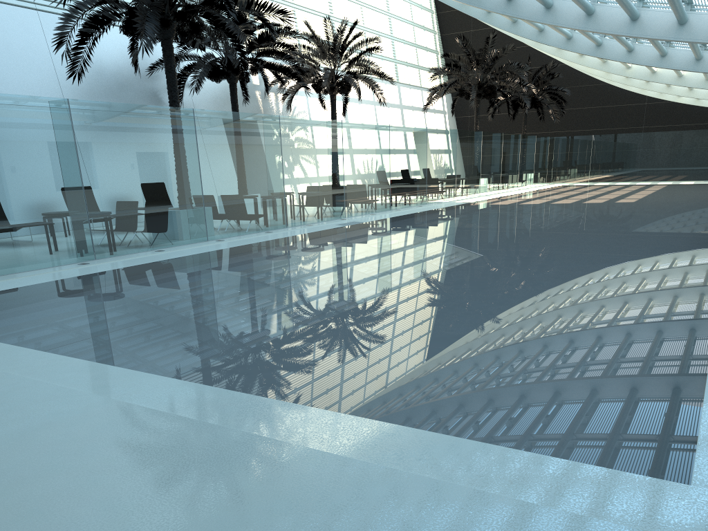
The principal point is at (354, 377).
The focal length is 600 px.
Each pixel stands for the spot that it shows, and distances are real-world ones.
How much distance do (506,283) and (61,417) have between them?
5.74 metres

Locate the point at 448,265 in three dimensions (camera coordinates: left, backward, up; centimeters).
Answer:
(-145, -929, 172)

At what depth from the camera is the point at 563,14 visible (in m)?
13.6

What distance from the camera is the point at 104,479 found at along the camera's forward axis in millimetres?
3065

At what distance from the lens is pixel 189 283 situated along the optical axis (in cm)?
853

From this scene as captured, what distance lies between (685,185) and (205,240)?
27120 mm

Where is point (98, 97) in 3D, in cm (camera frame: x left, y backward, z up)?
(750, -1771, 824)

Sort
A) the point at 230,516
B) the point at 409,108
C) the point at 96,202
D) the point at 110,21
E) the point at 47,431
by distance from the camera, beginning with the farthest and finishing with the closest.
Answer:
the point at 409,108 > the point at 110,21 > the point at 96,202 > the point at 47,431 > the point at 230,516

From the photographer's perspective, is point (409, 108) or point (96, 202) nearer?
point (96, 202)

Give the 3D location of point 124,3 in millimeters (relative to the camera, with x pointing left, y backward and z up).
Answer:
(4955, -12992, 8073)

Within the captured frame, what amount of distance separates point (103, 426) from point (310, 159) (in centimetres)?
1353

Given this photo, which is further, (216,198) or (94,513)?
(216,198)

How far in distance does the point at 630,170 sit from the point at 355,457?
122 ft

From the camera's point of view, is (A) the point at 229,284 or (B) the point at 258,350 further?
(A) the point at 229,284

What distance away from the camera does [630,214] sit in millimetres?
16346

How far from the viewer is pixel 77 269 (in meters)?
9.94

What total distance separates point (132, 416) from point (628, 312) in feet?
16.0

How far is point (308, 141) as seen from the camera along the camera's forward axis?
15629mm

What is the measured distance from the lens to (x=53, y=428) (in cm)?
371

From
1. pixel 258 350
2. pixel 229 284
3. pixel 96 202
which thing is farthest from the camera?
pixel 96 202

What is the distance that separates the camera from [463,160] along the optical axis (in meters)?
24.6

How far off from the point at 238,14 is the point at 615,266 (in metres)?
8.62

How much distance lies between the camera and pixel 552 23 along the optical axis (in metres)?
13.8
